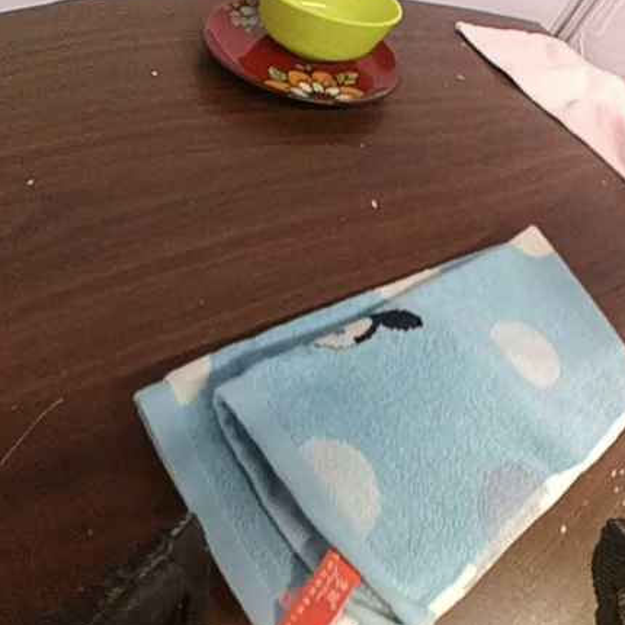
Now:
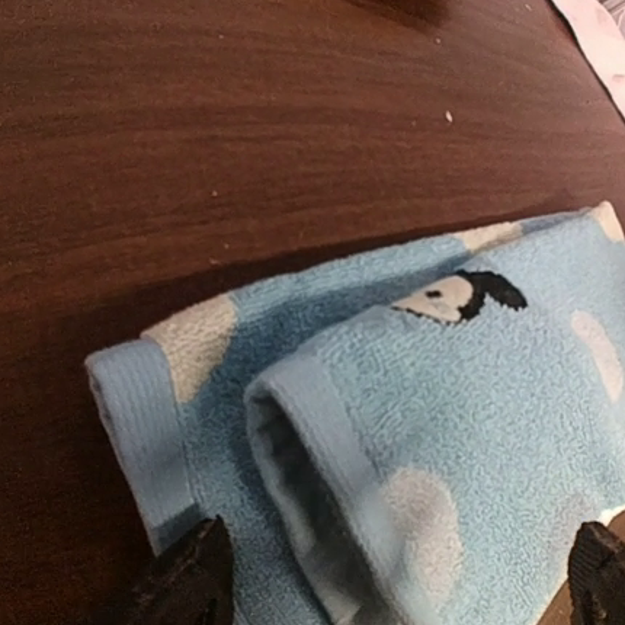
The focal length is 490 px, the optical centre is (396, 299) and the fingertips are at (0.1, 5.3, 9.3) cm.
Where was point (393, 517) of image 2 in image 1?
[310, 469]
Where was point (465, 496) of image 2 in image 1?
[380, 460]
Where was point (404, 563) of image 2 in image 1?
[325, 497]
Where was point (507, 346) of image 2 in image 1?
[396, 355]
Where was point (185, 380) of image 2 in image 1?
[185, 398]
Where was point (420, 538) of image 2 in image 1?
[337, 485]
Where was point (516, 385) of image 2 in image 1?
[411, 381]
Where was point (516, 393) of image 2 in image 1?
[413, 386]
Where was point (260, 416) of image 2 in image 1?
[223, 414]
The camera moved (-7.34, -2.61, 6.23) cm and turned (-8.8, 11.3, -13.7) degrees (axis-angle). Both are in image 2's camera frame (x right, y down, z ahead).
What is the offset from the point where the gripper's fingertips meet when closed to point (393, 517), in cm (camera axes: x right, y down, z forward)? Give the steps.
In image 1: (310, 469)
Lens distortion: significant, but it mostly cancels in the depth
Without the rotation = (310, 469) rotated by (8.8, -11.3, 13.7) degrees = (181, 360)
Parallax in x = 181 − 393 = -212 px
Pixels from centre = 181 − 396 = -215 px
Depth = (focal length × move right − pixels from centre × move ahead) ÷ parallax = (490 × (-7.34) − (-215) × 6.23) ÷ (-212) = (-3596.6 − (-1339.45)) ÷ (-212) = -2257.15 ÷ (-212) = 10.6 cm
Right of the camera ≈ -0.1 cm
Down from the camera ≈ 5.1 cm
From the fingertips = (right, down, depth) − fingertips = (-0.1, 5.1, 10.6) − (0.1, 5.3, 9.3) = (-0.2, -0.2, 1.3) cm
If I closed now, would that point be between the fingertips? maybe
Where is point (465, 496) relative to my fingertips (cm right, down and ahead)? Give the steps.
In image 1: (380, 460)
Lens distortion: significant, but it mostly cancels in the depth
Without the rotation = (380, 460) rotated by (8.8, -11.3, 13.7) degrees = (255, 365)
Parallax in x = 255 − 465 = -210 px
Pixels from centre = 255 − 396 = -141 px
Depth = (focal length × move right − pixels from centre × move ahead) ÷ parallax = (490 × (-7.34) − (-141) × 6.23) ÷ (-210) = (-3596.6 − (-878.43)) ÷ (-210) = -2718.17 ÷ (-210) = 12.9 cm
Right of the camera ≈ 2.0 cm
Down from the camera ≈ 5.6 cm
From the fingertips = (right, down, depth) − fingertips = (2.0, 5.6, 12.9) − (0.1, 5.3, 9.3) = (1.9, 0.3, 3.6) cm
If I closed now, would that point be between the fingertips? no
